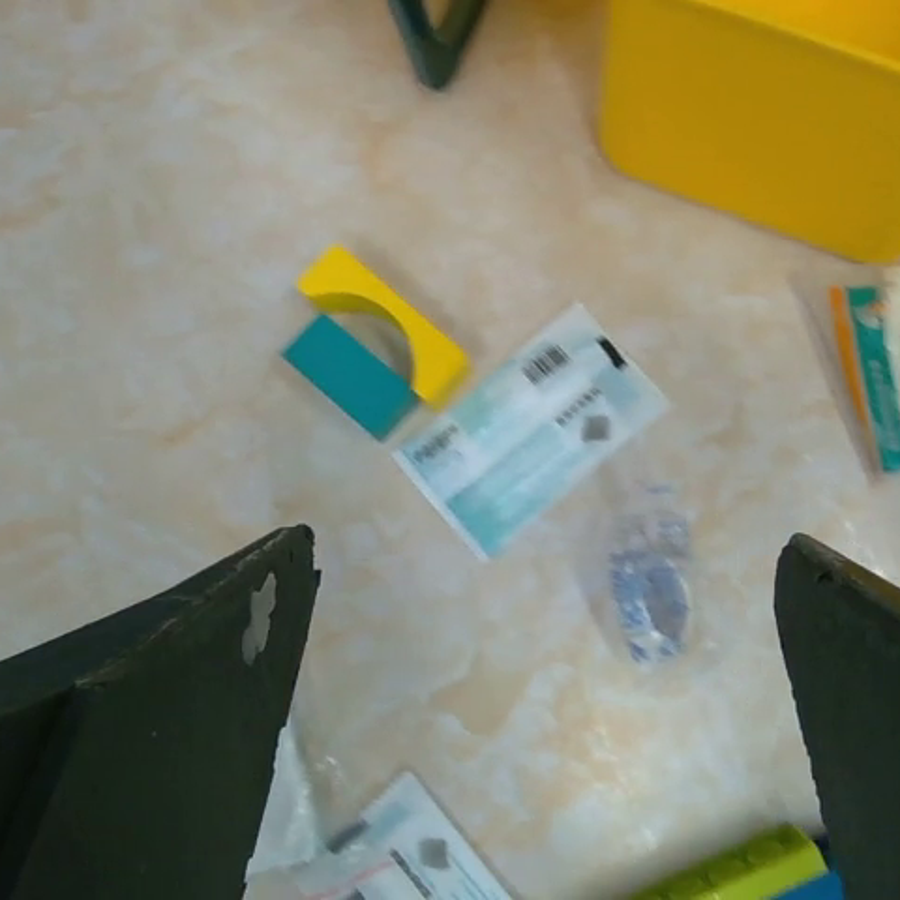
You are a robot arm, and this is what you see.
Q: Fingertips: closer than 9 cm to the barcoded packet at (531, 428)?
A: no
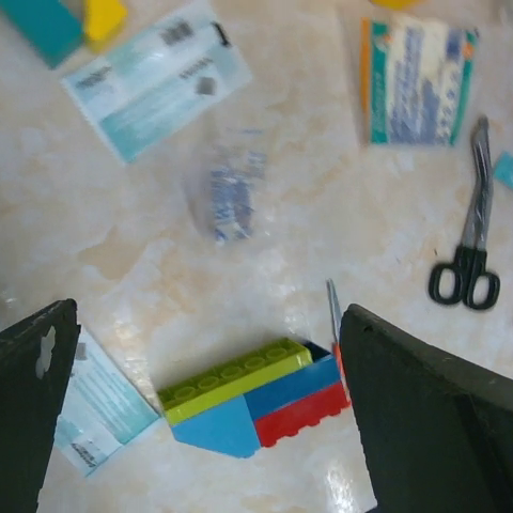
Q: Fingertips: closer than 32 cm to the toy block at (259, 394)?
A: yes
